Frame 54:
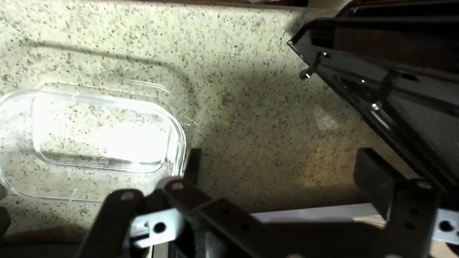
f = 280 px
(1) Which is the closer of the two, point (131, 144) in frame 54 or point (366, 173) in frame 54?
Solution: Between point (131, 144) in frame 54 and point (366, 173) in frame 54, the lens is nearest to point (366, 173) in frame 54.
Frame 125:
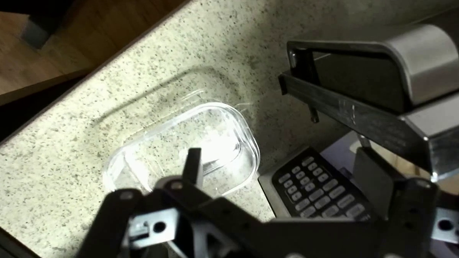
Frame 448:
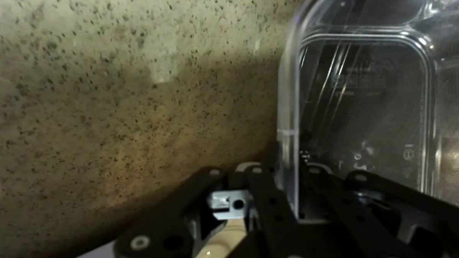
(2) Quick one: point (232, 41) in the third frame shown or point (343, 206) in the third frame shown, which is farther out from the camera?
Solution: Between point (343, 206) in the third frame shown and point (232, 41) in the third frame shown, the more distant from the lens is point (232, 41) in the third frame shown.
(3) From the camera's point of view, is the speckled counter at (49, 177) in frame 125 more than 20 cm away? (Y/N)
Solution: Y
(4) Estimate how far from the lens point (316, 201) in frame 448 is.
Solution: Looking through the camera, point (316, 201) in frame 448 is about 10.9 cm away.
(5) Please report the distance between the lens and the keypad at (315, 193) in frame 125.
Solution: The z-distance from the camera to the keypad at (315, 193) in frame 125 is 31.5 cm.
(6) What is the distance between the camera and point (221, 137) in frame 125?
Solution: From where the picture was taken, point (221, 137) in frame 125 is about 42.2 cm away.
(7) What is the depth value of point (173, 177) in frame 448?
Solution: From the look of it, point (173, 177) in frame 448 is 32.8 cm from the camera.
